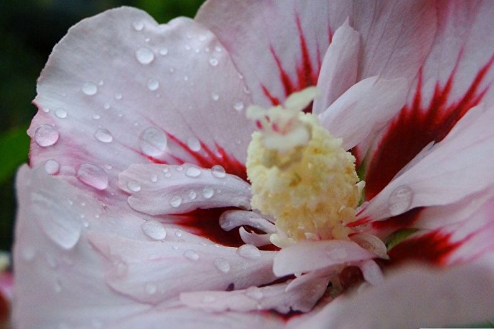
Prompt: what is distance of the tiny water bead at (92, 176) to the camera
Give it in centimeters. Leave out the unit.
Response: 15.7

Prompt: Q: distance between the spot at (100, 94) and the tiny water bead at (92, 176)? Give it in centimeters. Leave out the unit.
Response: 1.4

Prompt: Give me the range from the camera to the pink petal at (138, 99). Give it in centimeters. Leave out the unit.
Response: 16.3

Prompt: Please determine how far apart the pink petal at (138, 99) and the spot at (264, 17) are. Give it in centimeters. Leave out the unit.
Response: 2.4

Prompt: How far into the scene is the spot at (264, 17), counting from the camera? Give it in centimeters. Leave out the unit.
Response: 16.9

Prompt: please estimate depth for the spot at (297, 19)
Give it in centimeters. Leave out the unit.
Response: 16.7

